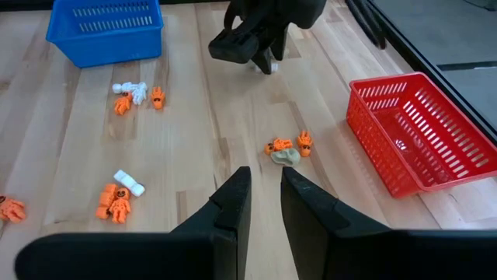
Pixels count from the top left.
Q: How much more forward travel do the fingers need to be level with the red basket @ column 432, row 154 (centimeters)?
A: 19.7 cm
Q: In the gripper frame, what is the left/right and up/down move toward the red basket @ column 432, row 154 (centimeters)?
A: 22.4 cm to the right, 7.4 cm down
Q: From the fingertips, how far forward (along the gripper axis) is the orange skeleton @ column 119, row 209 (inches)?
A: 4.6 in
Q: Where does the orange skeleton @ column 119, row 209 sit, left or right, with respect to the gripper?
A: left
